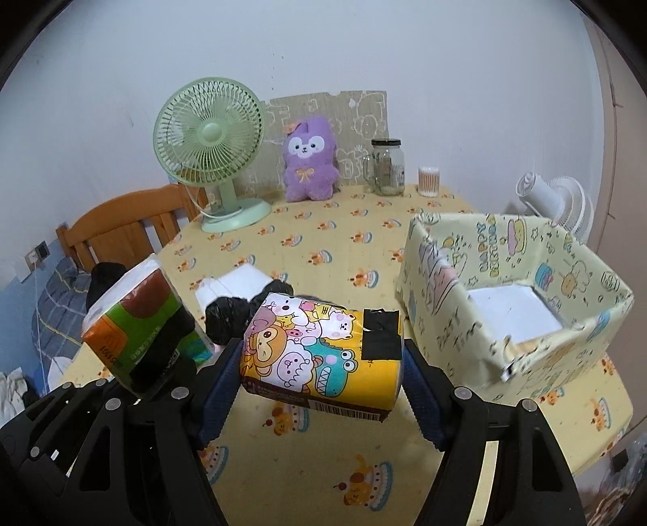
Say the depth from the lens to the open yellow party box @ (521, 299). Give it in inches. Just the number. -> 8.7
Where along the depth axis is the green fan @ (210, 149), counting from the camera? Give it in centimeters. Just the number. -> 36.4
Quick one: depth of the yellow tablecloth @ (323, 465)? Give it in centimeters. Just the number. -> 13.5
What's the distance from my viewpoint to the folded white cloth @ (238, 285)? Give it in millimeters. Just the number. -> 278
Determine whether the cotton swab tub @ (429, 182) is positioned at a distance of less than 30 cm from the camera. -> no
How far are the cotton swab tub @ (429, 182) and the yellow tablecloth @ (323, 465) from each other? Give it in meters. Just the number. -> 0.600
